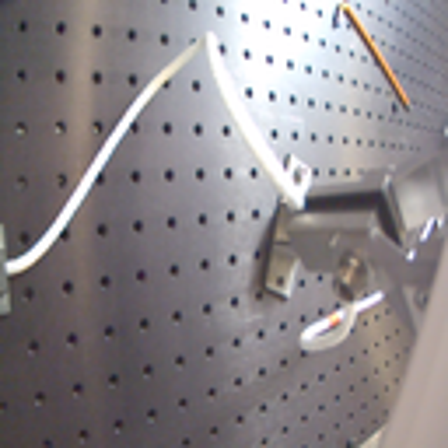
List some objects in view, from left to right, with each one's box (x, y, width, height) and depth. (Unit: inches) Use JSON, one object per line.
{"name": "metal pegboard", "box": [0, 0, 448, 448], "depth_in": 9.5}
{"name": "gray metal bracket", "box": [266, 154, 38, 144], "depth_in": 12.0}

